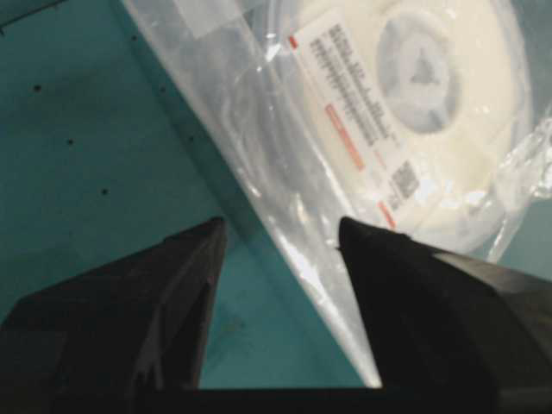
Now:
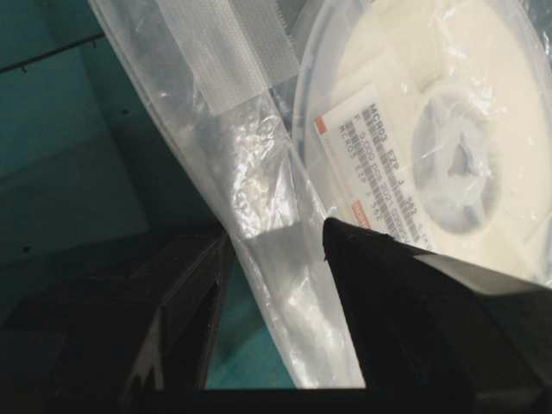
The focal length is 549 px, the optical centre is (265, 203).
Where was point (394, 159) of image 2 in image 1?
[360, 70]
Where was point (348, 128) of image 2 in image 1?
[316, 45]
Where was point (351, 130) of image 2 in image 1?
[320, 46]
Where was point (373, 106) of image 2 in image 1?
[338, 26]
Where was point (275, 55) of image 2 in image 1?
out of view
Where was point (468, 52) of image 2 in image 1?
out of view
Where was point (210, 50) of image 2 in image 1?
out of view
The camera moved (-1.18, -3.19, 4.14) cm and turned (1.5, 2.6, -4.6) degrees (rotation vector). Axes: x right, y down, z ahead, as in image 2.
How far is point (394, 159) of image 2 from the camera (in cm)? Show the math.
In image 1: (360, 70)
Lens distortion: small
Without the rotation = (360, 70) rotated by (-1.5, -2.6, 4.6) degrees = (344, 93)
Shift in y = 93 - 159 = -66 px
Pixels from centre = 93 - 203 = -110 px
Depth = (focal length × move down - pixels from centre × move ahead) / shift = (549 × (-3.19) - (-110) × 4.14) / (-66) = (-1751.31 - (-455.4)) / (-66) = -1295.91 / (-66) = 19.6 cm
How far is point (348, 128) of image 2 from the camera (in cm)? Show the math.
In image 1: (316, 45)
Lens distortion: small
Without the rotation = (316, 45) rotated by (-1.5, -2.6, 4.6) degrees = (302, 65)
Shift in y = 65 - 128 = -63 px
Pixels from centre = 65 - 203 = -138 px
Depth = (focal length × move down - pixels from centre × move ahead) / shift = (549 × (-3.19) - (-138) × 4.14) / (-63) = (-1751.31 - (-571.32)) / (-63) = -1179.99 / (-63) = 18.7 cm
